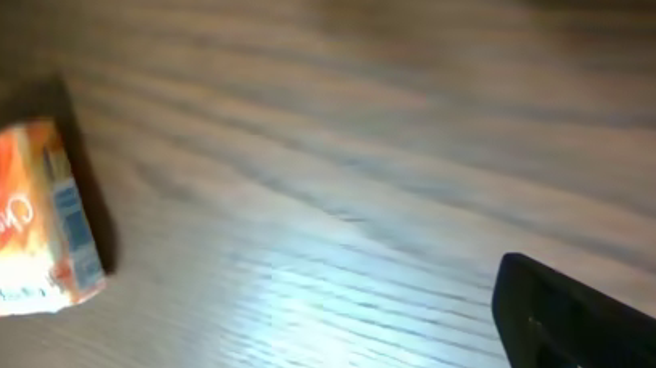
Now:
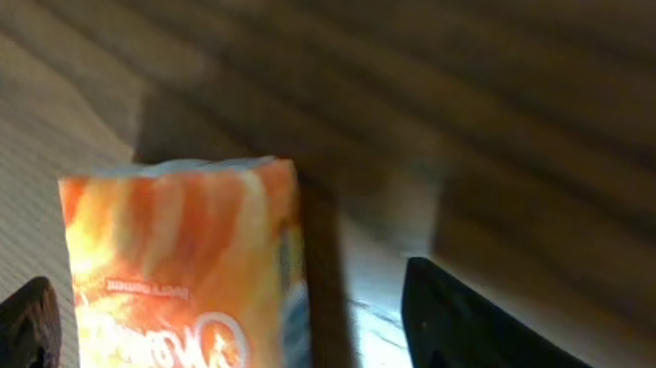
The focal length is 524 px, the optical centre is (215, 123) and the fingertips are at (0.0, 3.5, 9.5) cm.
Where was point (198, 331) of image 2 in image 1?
[10, 207]
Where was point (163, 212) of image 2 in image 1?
out of view
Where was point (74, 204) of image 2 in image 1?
out of view
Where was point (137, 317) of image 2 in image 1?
out of view
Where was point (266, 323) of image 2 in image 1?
[39, 194]
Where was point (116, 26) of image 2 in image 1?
out of view
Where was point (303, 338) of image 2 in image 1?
[76, 206]
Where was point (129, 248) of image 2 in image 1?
out of view
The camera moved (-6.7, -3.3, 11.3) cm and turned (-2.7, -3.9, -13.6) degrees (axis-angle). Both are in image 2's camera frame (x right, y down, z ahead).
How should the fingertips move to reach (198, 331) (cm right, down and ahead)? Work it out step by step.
Same point in image 1: (10, 207)
Lens distortion: small
Corrected for the turn = (10, 207) rotated by (2.7, 3.9, 13.6) degrees = (40, 135)
Parallax in y = 135 - 331 = -196 px
Pixels from centre = 135 - 123 = 12 px
Depth = (focal length * move down - pixels from centre * move ahead) / parallax = (524 * (-3.3) - 12 * 11.3) / (-196) = (-1729.2 - 135.6) / (-196) = -1864.8 / (-196) = 9.5 cm
Right of the camera = (x - centre x) * depth / focal length = (198 - 215) * 9.5 / 524 = -0.3 cm
Down from the camera = (y - centre y) * depth / focal length = (331 - 123) * 9.5 / 524 = 3.8 cm
Offset = (right, down, depth) - fingertips = (-0.3, 3.8, 9.5) - (0.0, 3.5, 9.5) = (-0.3, 0.3, 0.0) cm
If I closed now, would that point be between the fingertips? yes
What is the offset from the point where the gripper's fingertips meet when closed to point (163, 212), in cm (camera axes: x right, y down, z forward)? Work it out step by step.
Same point in image 1: out of view, so can't triangulate
Depth ≈ 10.2 cm
Right of the camera = (x - centre x) * depth / focal length = (163 - 215) * 10.2 / 524 = -1.0 cm
Down from the camera = (y - centre y) * depth / focal length = (212 - 123) * 10.2 / 524 = 1.7 cm
Offset = (right, down, depth) - fingertips = (-1.0, 1.7, 10.2) - (0.0, 3.5, 9.5) = (-1.0, -1.8, 0.7) cm
If I closed now, would that point be between the fingertips? maybe
